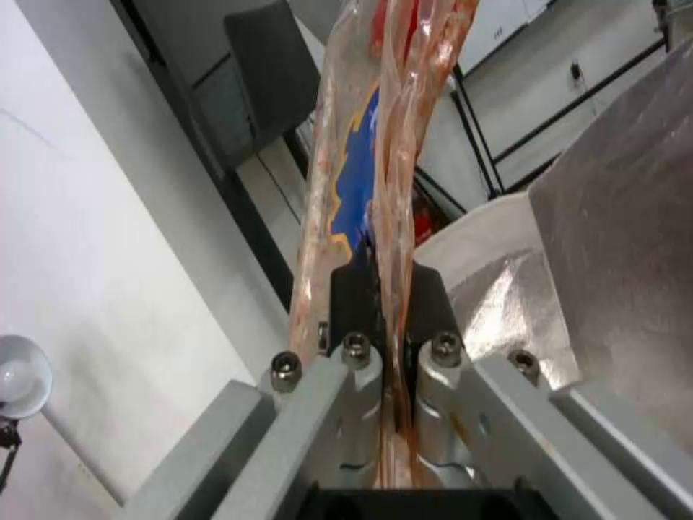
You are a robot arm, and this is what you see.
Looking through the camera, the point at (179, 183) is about 0.763 meters away.
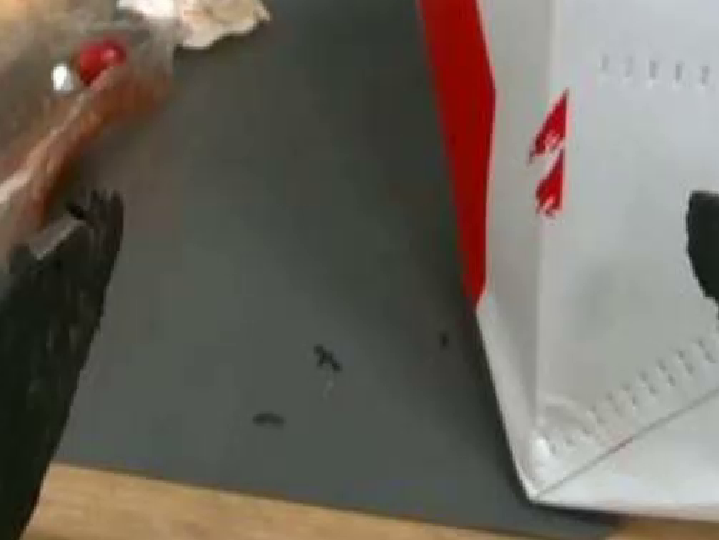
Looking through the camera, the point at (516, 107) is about 0.171 meters away.
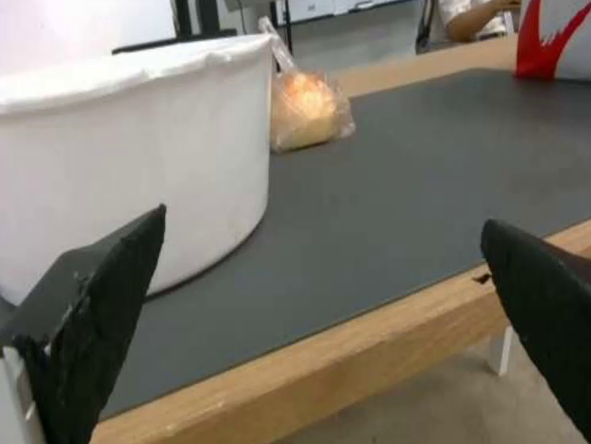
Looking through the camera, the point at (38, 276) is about 0.200 meters away.
